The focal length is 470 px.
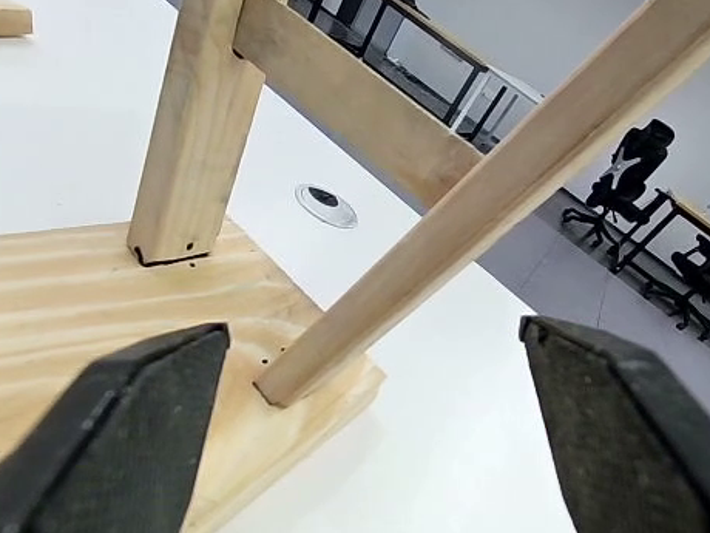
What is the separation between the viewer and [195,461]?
3.52 inches

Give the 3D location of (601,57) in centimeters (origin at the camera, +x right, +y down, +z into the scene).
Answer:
(5.8, -4.9, 10.7)

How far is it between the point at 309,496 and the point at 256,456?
0.038 metres

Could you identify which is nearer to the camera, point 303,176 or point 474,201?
point 474,201

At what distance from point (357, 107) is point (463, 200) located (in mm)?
53

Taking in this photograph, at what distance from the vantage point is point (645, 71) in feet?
0.334

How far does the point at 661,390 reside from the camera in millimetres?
60

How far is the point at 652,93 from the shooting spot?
10.4 centimetres

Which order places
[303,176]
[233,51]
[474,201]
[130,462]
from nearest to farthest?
[130,462] < [474,201] < [233,51] < [303,176]

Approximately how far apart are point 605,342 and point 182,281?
7.10 inches

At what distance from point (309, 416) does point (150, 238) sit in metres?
0.100

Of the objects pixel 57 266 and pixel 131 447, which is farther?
pixel 57 266

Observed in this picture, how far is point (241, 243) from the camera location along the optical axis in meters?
0.246

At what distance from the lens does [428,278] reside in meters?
0.140

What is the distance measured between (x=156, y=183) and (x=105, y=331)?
0.198 ft

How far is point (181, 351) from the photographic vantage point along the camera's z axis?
0.081 meters

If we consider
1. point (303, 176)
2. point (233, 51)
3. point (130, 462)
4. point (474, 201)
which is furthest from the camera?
point (303, 176)

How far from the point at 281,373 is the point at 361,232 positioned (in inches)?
8.47

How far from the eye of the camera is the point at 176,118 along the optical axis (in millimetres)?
181

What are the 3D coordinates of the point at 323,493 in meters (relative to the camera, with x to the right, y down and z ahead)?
(-0.013, 0.094, 0.193)

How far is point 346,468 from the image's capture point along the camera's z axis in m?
0.206

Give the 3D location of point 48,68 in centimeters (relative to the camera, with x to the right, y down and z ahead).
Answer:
(-21.1, -13.7, 34.5)
